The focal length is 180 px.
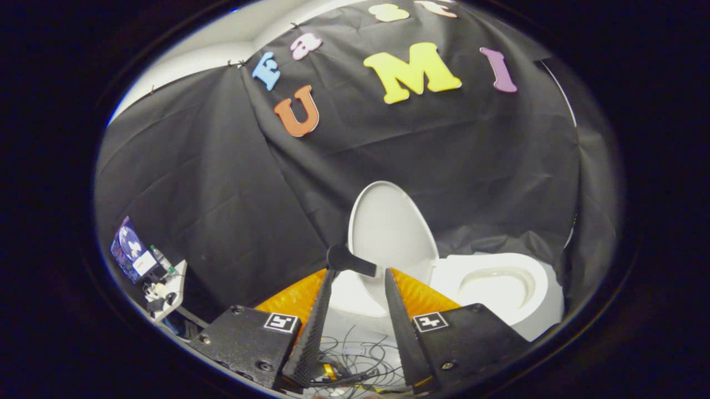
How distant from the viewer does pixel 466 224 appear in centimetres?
106.2

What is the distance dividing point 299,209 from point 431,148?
1037 mm

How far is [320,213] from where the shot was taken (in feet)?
4.640

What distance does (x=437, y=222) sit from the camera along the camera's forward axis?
1.145 m

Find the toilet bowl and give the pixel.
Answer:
(499, 288)

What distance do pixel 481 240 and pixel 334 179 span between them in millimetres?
1171

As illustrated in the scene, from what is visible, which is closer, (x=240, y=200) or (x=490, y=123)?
(x=490, y=123)

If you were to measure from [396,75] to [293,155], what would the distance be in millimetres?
883

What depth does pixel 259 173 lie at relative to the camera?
1.106 m

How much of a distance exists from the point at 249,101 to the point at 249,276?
150.3cm

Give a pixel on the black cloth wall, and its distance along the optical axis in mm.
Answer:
(222,183), 917 mm

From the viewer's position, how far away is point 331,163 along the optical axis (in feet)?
3.815

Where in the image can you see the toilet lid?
[391,227]

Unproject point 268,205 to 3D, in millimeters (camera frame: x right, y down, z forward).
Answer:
(-655, 19, 1165)

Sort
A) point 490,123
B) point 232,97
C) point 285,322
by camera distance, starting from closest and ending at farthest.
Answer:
point 285,322
point 490,123
point 232,97

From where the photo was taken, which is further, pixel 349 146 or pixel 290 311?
pixel 349 146

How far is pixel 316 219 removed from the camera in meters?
1.423

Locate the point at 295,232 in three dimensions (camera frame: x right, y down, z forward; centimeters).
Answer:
(-49.2, 25.9, 129.5)

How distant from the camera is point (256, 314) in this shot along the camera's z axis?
0.206 feet

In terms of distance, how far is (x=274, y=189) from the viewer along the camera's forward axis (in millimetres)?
1192
